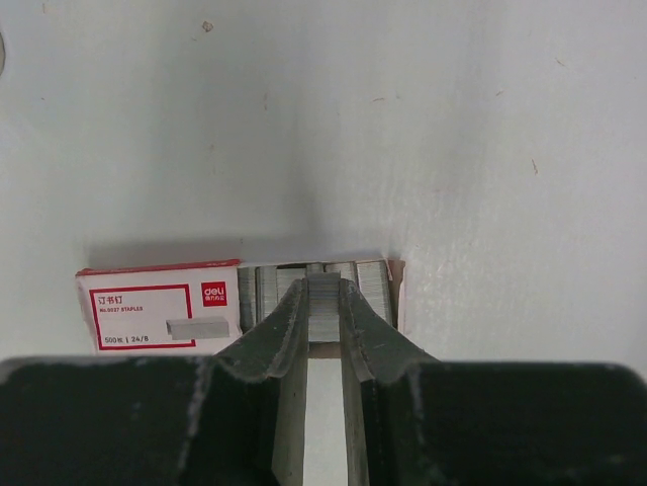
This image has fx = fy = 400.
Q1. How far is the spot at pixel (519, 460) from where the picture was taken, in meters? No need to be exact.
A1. Approximately 0.03 meters.

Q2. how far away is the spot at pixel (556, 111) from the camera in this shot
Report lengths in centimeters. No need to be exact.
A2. Depth: 16 centimeters.

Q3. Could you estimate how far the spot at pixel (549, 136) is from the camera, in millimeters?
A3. Roughly 158 millimeters.

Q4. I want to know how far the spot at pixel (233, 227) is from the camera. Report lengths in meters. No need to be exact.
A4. I'd say 0.16 meters.

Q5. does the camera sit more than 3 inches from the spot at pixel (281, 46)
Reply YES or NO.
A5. YES.

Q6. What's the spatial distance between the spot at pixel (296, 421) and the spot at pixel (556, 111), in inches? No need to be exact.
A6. Best guess: 6 inches.

